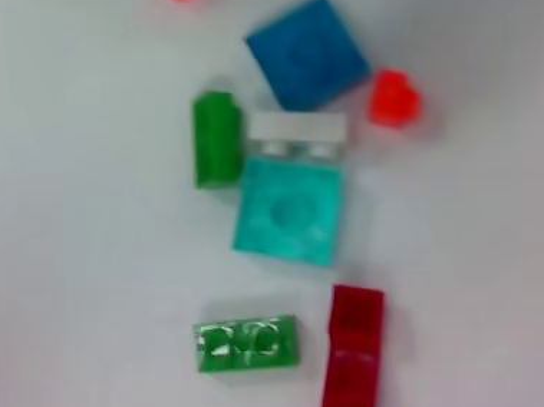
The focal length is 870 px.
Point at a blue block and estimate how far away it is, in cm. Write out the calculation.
Pixel: (309, 52)
Edges: (284, 13), (333, 101)
Span in the image = √((333 - 284)² + (101 - 13)²) = 101 px
True span ≈ 3.5 cm
Distance from the camera = focal length · true span / span in the image = 870 · 3.5 / 101 = 30.1 cm
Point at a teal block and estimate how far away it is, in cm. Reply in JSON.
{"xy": [287, 208], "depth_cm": 28.3}
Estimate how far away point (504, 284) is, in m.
0.268
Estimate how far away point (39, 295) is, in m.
0.309
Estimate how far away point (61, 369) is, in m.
0.300
